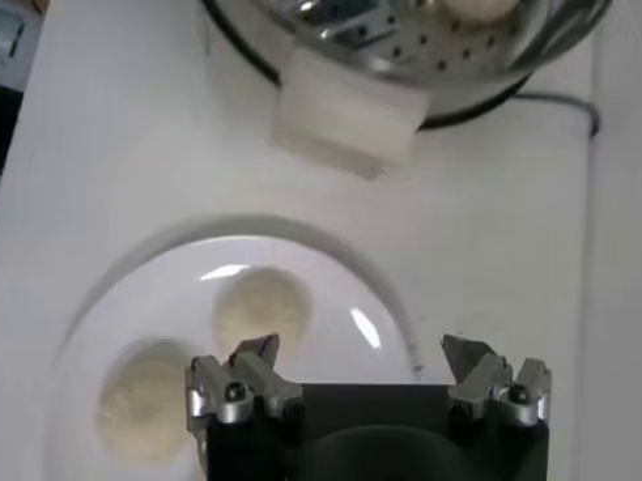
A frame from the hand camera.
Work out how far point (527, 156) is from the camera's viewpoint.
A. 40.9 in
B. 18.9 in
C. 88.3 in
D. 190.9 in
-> B
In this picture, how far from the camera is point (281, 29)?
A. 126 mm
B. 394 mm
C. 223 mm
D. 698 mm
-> C
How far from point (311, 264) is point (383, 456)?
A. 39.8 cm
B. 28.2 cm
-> B
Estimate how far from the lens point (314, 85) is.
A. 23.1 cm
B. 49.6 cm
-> A
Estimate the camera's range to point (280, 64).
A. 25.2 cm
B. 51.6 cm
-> A
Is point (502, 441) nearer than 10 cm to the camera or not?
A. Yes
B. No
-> B
